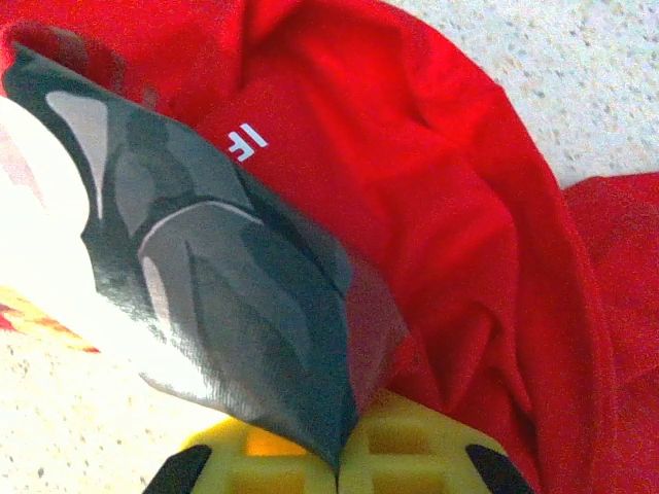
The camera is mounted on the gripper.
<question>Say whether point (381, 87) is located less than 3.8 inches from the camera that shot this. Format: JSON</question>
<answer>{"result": false}</answer>
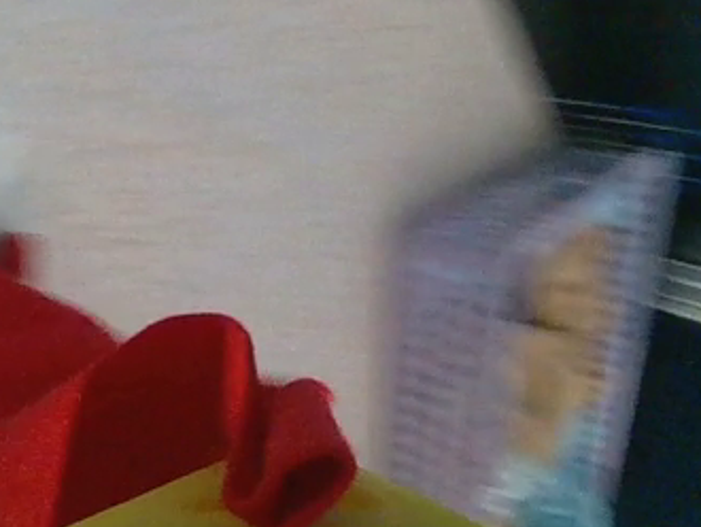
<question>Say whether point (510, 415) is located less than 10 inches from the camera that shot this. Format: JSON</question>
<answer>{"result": false}</answer>
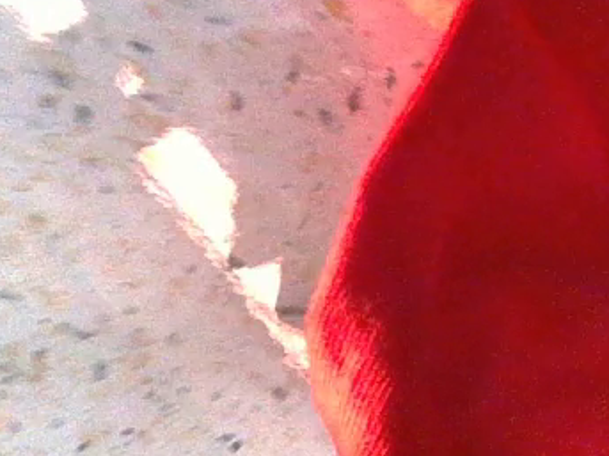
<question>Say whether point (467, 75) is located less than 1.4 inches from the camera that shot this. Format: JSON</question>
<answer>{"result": false}</answer>
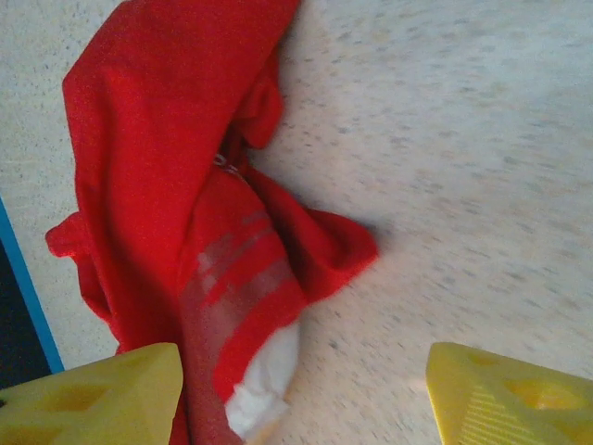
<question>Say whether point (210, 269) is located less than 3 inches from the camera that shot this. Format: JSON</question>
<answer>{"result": false}</answer>
